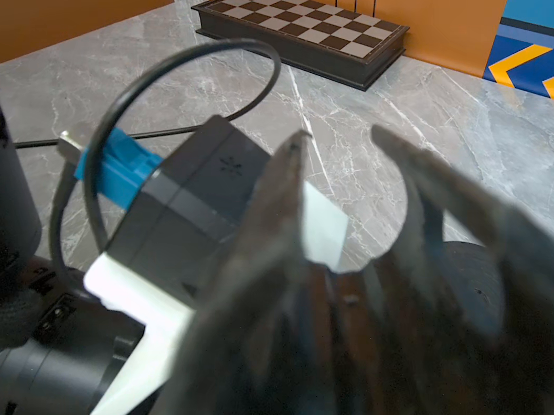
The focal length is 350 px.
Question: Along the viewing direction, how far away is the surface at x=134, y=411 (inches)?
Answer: It's 4.9in away.

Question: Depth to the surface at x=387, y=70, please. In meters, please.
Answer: The surface at x=387, y=70 sits about 0.494m away.

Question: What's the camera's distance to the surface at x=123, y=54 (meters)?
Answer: That's 0.552m.

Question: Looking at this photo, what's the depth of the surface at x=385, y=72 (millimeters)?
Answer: 491mm, roughly.

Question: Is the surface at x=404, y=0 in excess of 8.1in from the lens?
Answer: Yes.

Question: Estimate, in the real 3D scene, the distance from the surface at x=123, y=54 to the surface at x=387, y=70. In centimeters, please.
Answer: Close to 38.6cm.

